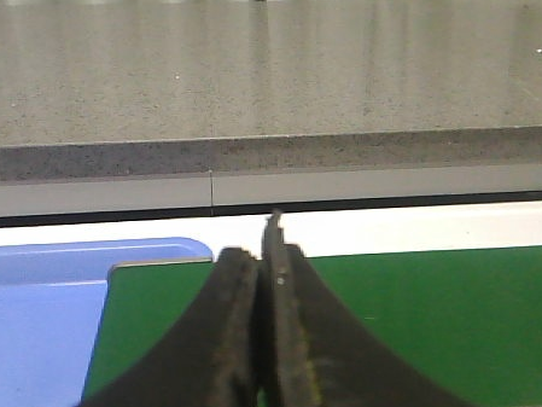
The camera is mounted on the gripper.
Need depth of the spot at x=128, y=156 from the camera.
Answer: Roughly 0.601 meters.
Need depth of the spot at x=523, y=282 from the camera.
Answer: Roughly 0.444 meters.
Need depth of the spot at x=105, y=1 from the camera.
Answer: Roughly 1.151 meters.
Need depth of the spot at x=472, y=253 from the camera.
Answer: Roughly 0.473 meters.
Need depth of the spot at x=83, y=127 from the camera.
Answer: Roughly 0.623 meters.
